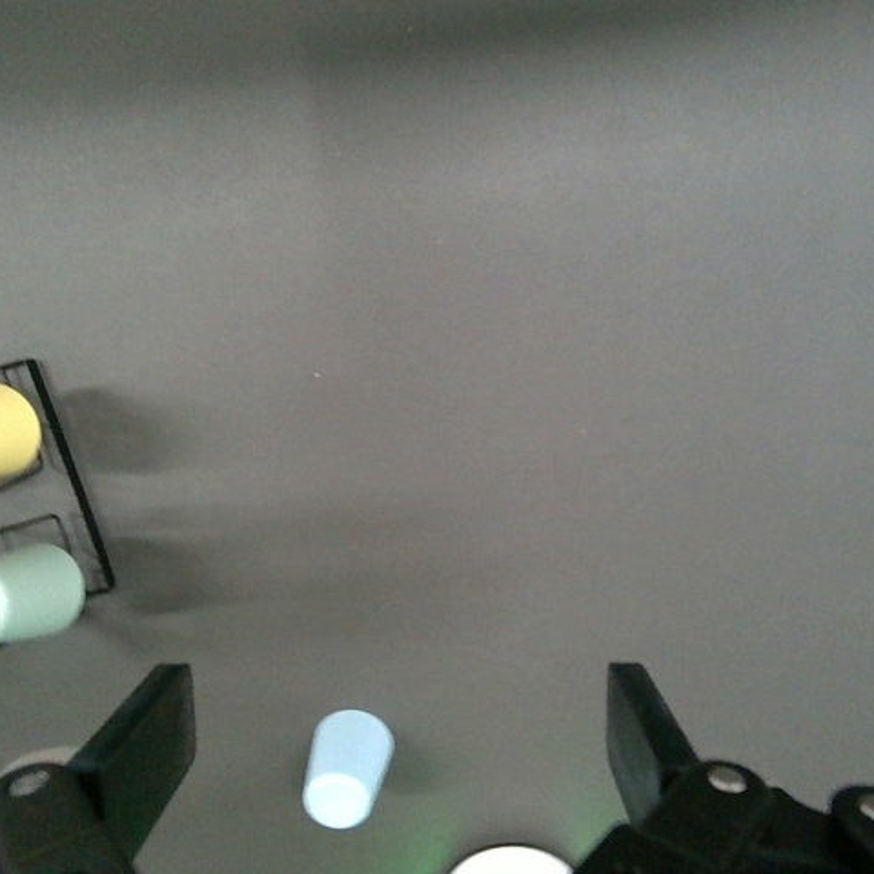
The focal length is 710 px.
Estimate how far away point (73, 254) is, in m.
0.60
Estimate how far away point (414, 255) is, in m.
0.59
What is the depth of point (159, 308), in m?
0.61
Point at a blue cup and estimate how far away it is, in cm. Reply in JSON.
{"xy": [346, 767], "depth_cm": 61.1}
